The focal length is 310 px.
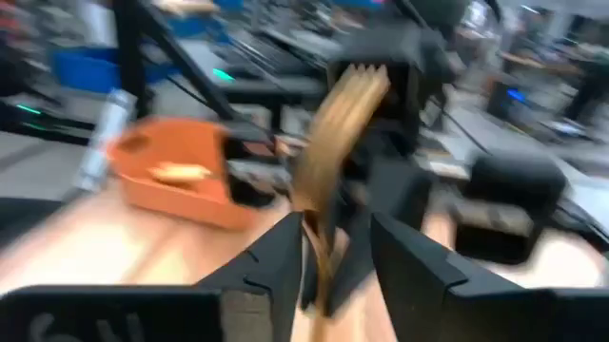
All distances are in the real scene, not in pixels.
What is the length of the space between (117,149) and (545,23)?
4.924 meters

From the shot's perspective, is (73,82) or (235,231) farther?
(73,82)

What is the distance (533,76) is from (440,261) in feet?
16.000

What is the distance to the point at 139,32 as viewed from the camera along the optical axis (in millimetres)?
421

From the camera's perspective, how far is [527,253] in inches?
5.99

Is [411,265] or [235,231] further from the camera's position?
[235,231]

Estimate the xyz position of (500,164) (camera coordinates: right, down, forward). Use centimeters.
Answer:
(9.1, -0.3, 14.5)

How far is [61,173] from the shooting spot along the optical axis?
445 millimetres

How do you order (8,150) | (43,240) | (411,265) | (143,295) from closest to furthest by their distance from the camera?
(143,295)
(411,265)
(43,240)
(8,150)

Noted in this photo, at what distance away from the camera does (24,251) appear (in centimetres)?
31.4

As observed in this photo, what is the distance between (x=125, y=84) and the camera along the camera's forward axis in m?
0.452

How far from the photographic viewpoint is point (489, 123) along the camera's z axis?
394.7 cm

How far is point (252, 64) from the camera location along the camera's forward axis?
0.874 metres

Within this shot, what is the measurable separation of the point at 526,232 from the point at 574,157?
4.124 m

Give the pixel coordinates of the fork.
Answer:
[327,151]

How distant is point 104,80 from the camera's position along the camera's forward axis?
158.9 centimetres

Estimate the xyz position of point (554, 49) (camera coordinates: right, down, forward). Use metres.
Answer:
(2.976, -1.488, 3.712)

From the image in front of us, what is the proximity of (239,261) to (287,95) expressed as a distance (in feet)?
2.394
